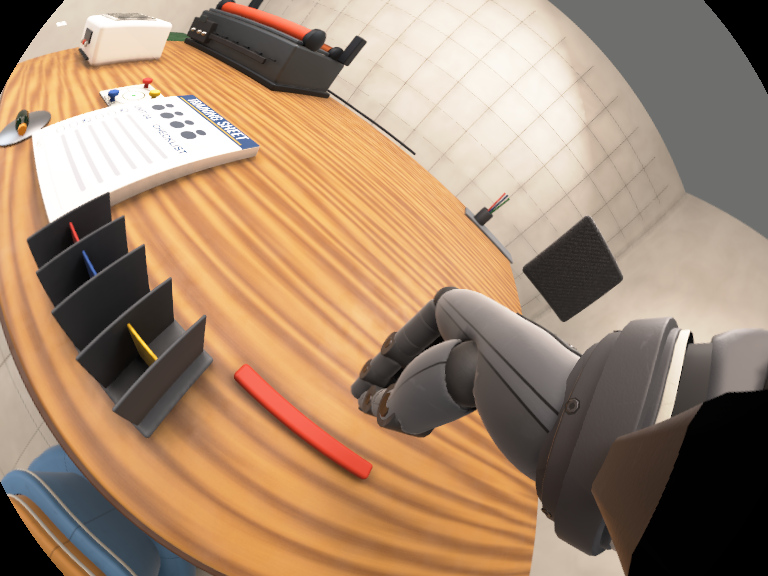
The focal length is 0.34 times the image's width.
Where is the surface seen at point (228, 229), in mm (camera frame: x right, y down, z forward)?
(-222, -83, 318)

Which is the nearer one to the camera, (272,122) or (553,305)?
(272,122)

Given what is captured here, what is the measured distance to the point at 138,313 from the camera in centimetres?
13.4

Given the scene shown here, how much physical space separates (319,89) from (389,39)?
3.974 ft

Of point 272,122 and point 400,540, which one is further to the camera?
point 272,122

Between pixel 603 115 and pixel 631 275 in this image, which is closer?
pixel 603 115

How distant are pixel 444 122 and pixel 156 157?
2083mm

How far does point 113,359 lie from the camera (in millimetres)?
120

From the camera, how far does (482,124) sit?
168.9cm

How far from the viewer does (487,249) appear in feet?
3.632

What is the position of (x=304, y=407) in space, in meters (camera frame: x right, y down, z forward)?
(-0.086, 0.130, 0.252)

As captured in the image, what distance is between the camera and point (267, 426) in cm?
21.5

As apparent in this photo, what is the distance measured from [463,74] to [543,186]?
113.7 cm

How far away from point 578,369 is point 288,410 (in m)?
0.251

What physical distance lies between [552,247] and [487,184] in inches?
41.00

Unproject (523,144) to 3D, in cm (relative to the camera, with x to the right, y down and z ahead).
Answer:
(112.8, -116.1, 166.3)

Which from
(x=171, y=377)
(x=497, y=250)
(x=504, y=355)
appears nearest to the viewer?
(x=504, y=355)

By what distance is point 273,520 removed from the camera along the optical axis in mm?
155

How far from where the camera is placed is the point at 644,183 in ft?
4.433

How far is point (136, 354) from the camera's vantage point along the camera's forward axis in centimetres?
15.4

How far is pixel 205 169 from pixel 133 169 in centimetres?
14.2

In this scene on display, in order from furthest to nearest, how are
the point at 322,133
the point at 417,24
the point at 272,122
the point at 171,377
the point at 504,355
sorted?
1. the point at 417,24
2. the point at 322,133
3. the point at 272,122
4. the point at 171,377
5. the point at 504,355

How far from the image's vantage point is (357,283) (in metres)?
0.426
